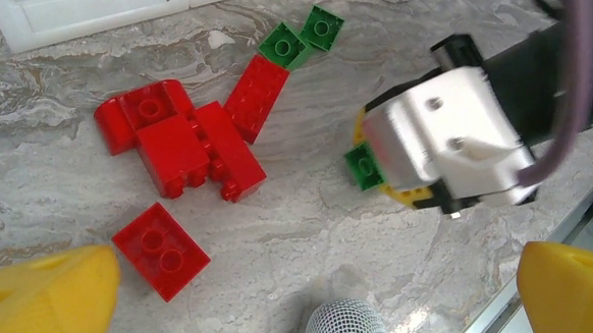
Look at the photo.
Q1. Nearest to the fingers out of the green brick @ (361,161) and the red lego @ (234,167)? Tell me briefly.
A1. The answer is the red lego.

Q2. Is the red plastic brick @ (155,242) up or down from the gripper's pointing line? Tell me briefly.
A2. Shift down.

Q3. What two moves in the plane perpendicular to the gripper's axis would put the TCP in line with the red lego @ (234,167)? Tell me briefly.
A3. It's 2.0 inches to the left and 2.7 inches down.

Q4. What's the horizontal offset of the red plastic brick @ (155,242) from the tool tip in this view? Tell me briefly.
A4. About 3.6 inches to the left, I think.

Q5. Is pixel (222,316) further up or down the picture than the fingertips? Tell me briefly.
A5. Pixel (222,316) is further down in the picture.

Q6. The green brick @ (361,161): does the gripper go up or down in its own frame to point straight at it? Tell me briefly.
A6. Move down.

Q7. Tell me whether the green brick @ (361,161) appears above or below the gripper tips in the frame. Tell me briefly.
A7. In the frame, the green brick @ (361,161) is above the gripper tips.

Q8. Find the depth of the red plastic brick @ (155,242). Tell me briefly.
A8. Its depth is about 9.1 inches.

